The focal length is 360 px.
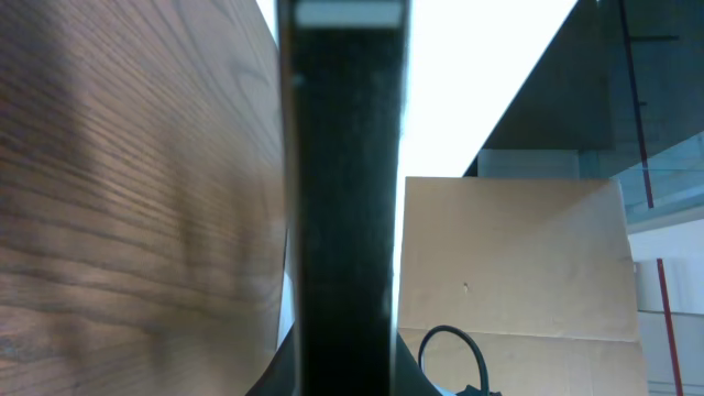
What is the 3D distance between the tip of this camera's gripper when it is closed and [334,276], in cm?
4.9

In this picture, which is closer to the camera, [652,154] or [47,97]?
[47,97]

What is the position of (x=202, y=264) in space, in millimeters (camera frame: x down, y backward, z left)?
(58, -312, 134)

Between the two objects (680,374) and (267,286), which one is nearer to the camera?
(267,286)

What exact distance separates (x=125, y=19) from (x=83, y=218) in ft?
0.39

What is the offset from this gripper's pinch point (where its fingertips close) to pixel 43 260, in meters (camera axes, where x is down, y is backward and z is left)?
(-0.005, -0.070, 0.145)

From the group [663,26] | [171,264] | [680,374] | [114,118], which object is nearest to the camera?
[114,118]

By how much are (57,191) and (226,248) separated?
7.67 inches

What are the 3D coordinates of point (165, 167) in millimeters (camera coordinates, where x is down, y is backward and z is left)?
(-22, -255, 136)

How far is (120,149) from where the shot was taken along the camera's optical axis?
21.1 centimetres

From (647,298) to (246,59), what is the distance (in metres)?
3.31

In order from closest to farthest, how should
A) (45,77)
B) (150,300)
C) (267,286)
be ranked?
(45,77) < (150,300) < (267,286)

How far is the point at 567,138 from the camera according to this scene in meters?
2.14

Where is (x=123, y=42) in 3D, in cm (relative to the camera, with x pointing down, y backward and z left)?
(-9.2, -20.9, 13.7)

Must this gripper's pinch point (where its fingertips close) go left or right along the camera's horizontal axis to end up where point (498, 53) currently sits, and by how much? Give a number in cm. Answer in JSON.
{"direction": "right", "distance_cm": 19.4}

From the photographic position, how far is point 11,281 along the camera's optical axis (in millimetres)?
152

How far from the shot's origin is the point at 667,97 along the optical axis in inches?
103.94

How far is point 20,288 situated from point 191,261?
141 mm

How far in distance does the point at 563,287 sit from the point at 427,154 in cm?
47.8

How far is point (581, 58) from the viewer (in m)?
2.23

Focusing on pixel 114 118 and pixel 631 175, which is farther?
pixel 631 175

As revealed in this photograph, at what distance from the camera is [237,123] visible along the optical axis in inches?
14.57

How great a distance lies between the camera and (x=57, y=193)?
171 mm

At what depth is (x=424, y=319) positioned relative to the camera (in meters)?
0.89

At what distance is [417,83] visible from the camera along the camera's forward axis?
551mm

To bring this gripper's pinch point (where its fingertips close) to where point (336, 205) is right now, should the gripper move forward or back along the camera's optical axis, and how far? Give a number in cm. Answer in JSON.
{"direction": "back", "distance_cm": 4.6}

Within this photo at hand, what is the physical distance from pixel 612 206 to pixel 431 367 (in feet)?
2.02
